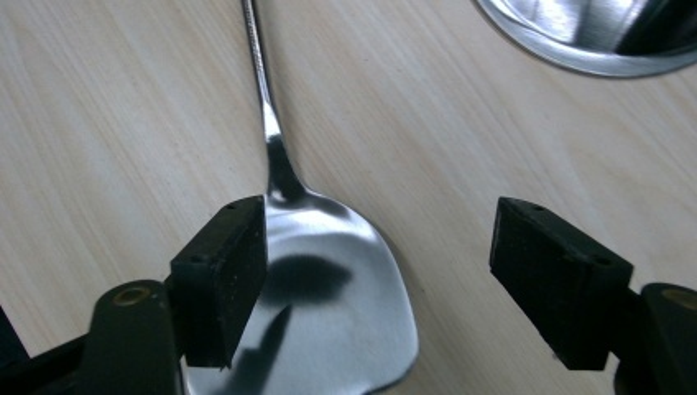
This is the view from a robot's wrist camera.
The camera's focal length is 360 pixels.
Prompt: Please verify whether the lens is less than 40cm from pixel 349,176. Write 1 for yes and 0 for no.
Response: 1

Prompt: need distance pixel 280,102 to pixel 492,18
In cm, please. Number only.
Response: 10.1

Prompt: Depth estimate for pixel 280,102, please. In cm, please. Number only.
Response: 15.9

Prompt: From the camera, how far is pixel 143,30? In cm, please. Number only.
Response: 16.4

